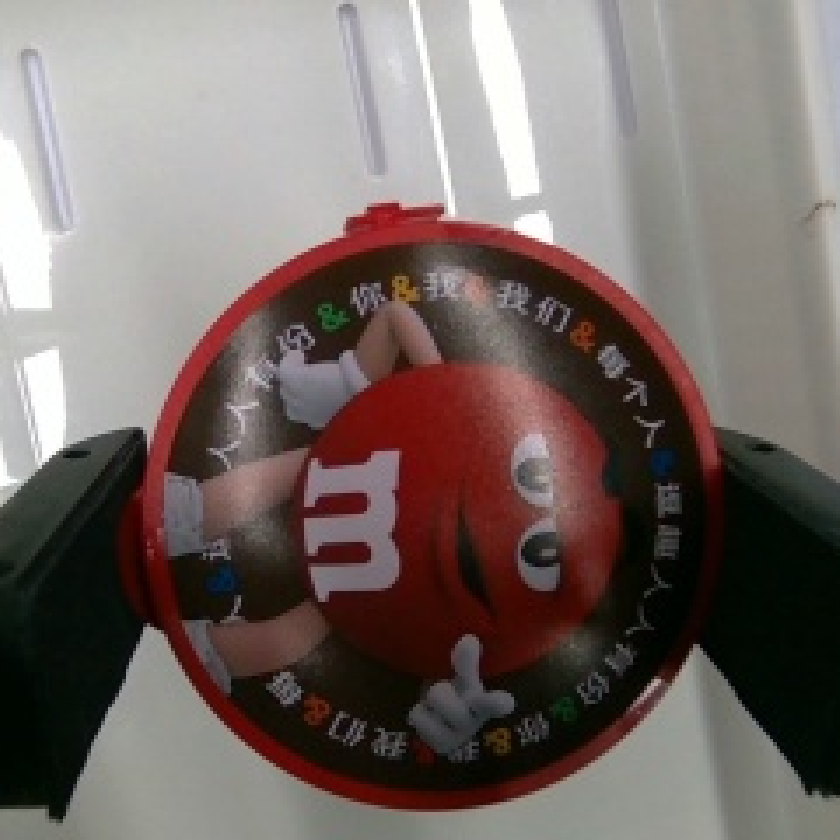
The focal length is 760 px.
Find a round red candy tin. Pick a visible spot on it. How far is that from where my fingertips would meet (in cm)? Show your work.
Where the fingertips would meet: pixel (405, 463), depth ≈ 11.2 cm
Round red candy tin: pixel (428, 509), depth ≈ 7.7 cm
Ahead = object depth - fingertip depth = 7.7 - 11.2 = -3.5 cm
Right of the fingertips ≈ 0.0 cm
Down from the fingertips ≈ 0.3 cm
Distance = √(ahead² + right² + down²) = √((-3.5)² + 0.0² + 0.3²) = 3.5 cm
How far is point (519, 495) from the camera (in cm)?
7.7
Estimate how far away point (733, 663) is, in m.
0.083
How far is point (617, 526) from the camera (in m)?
0.078
